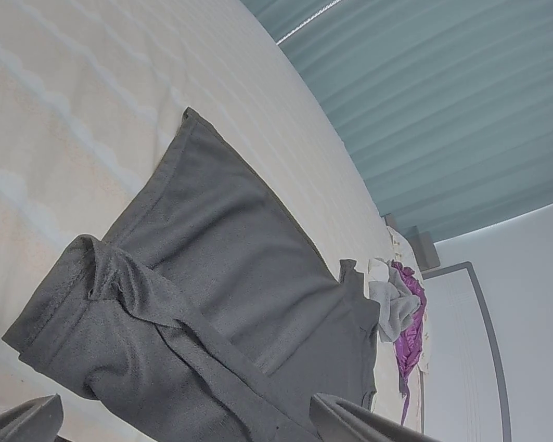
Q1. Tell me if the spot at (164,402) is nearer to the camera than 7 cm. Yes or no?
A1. no

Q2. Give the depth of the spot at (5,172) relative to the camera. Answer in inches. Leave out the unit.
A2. 4.3

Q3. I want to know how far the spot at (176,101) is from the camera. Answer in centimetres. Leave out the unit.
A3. 29.4

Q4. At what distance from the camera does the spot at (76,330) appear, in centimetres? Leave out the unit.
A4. 10.9

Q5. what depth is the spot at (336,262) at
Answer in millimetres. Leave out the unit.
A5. 559

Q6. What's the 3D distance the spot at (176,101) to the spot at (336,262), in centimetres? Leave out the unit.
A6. 41.6

